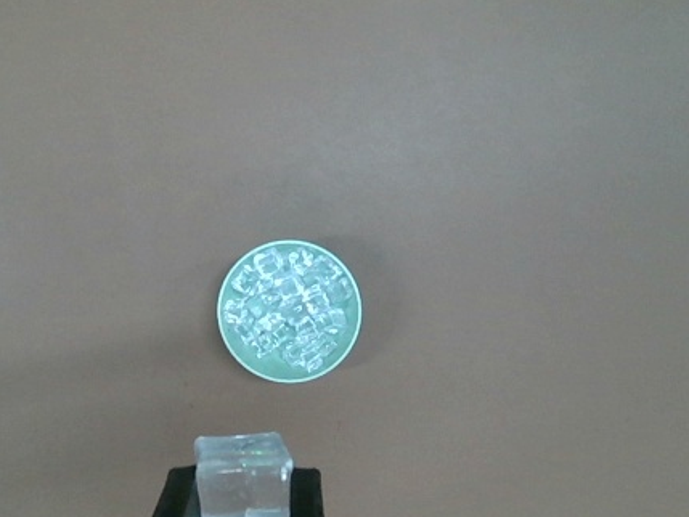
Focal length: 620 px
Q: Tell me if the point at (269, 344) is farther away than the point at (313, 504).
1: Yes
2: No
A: 1
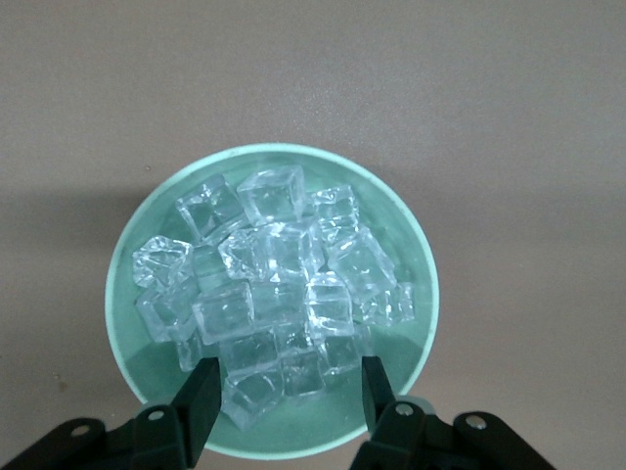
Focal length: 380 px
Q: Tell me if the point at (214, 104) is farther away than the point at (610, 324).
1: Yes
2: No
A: 2
